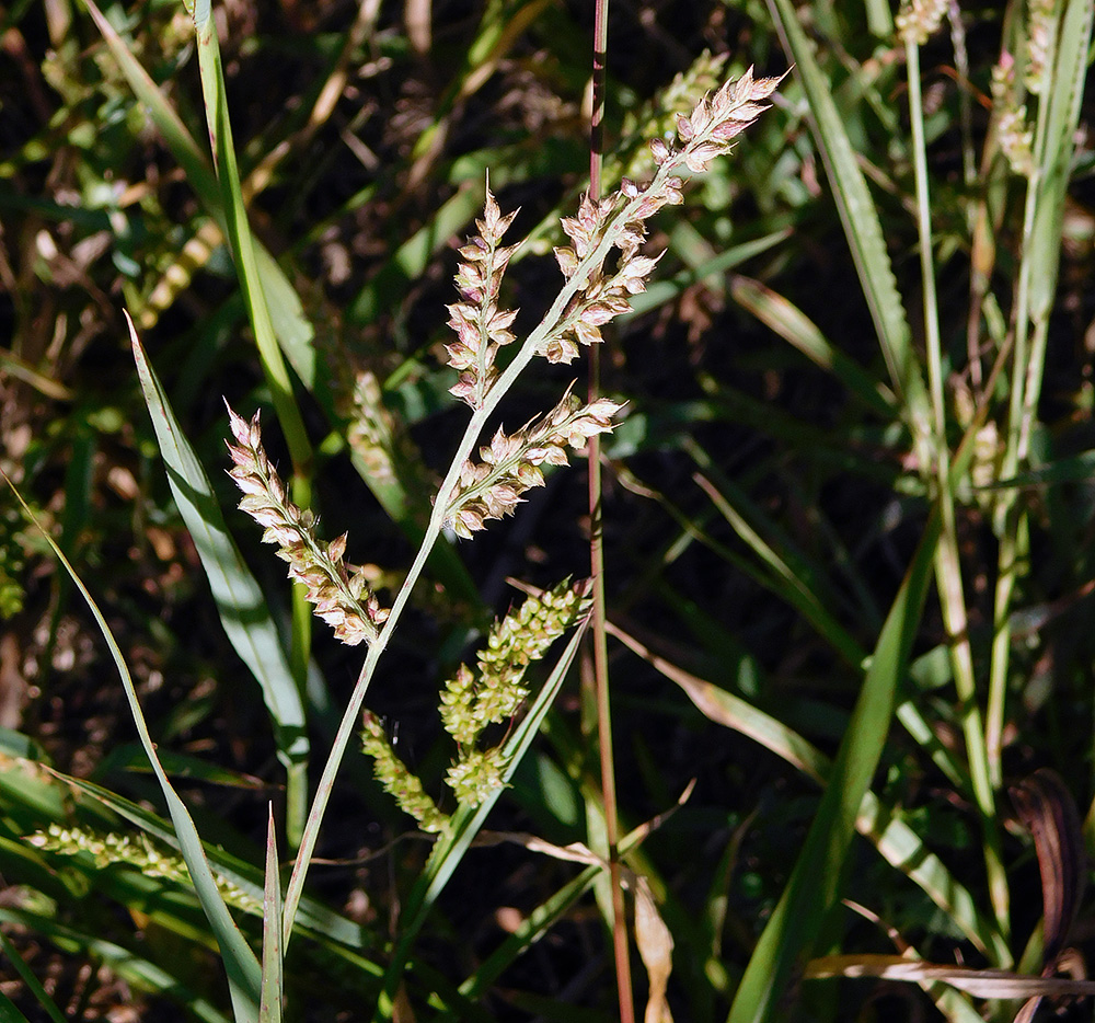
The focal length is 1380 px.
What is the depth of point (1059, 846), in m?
0.170
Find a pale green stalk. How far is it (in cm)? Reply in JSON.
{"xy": [945, 514], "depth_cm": 18.1}
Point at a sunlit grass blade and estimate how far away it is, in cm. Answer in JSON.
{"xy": [230, 585], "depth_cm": 15.7}
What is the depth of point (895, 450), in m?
0.223
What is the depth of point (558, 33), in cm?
22.3
